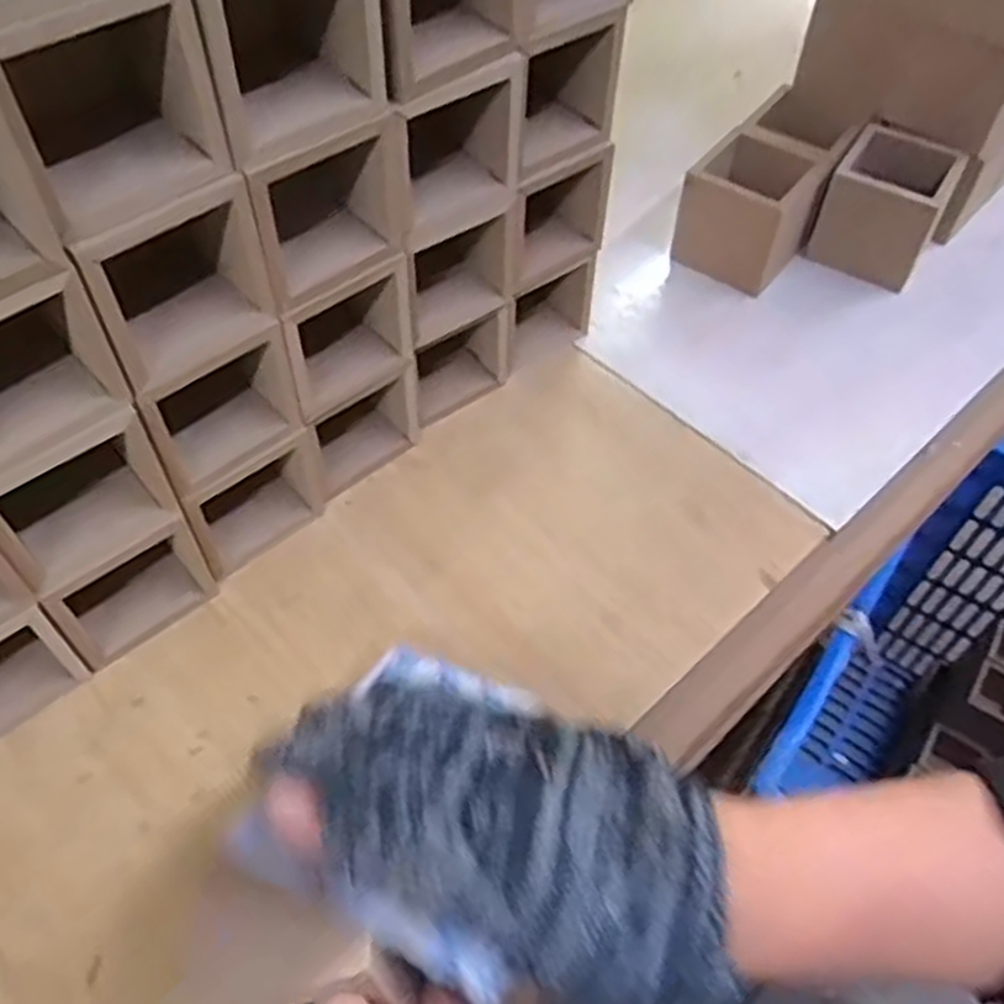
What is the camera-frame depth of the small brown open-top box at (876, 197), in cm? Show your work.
Edges: (914, 134), (856, 278)
True span across the line of sight ≈ 9.3 cm
Apparent span = √((914 - 856)² + (278 - 134)²) = 155 px
Focal length ≈ 890 px
Distance from the camera = focal length · true span / apparent span = 890 · 9.3 / 155 = 53.4 cm
